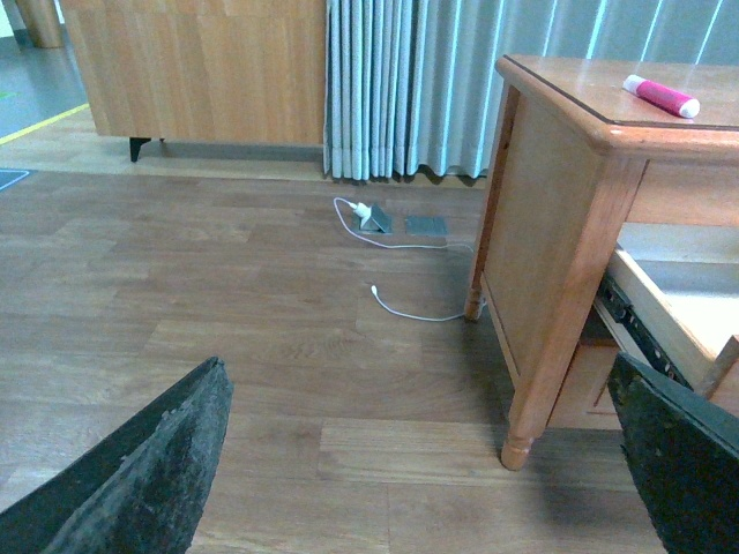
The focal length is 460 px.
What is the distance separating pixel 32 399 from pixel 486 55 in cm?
155.2

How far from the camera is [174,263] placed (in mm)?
1186

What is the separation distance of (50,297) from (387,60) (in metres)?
1.166

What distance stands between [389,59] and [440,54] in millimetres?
181

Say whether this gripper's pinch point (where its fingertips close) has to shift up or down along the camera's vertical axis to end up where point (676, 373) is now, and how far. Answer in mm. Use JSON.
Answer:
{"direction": "down", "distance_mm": 52}

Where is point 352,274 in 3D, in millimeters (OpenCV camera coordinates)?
(-41, -23, 1163)

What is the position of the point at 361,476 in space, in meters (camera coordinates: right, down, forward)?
(-0.010, 0.287, 0.684)

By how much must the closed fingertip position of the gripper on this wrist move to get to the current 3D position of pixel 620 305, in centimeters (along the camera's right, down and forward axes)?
(23.9, 0.0, 35.0)

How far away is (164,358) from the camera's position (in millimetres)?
892

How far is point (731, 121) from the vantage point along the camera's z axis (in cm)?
40.2

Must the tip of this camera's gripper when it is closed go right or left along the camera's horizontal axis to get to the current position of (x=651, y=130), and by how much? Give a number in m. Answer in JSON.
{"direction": "right", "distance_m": 0.229}

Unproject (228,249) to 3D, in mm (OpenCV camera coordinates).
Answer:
(-383, -90, 1251)

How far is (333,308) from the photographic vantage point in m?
1.037

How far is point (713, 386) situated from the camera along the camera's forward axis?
1.107 feet

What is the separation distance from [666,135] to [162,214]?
1.395 metres

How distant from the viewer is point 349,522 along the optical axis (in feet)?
2.047

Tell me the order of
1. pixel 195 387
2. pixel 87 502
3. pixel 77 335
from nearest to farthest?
pixel 87 502 → pixel 195 387 → pixel 77 335

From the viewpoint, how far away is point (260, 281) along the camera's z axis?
3.692 feet

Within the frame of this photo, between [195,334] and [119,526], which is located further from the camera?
[195,334]

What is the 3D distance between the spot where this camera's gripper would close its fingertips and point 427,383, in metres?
0.771

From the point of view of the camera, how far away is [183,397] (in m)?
0.081

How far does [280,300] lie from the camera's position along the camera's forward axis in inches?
41.64

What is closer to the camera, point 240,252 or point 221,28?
point 240,252

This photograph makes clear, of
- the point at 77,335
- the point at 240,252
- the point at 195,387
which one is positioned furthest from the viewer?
the point at 240,252

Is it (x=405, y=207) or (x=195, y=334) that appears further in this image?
(x=405, y=207)

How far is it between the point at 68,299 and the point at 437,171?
125.9cm

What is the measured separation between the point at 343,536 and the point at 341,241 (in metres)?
0.834
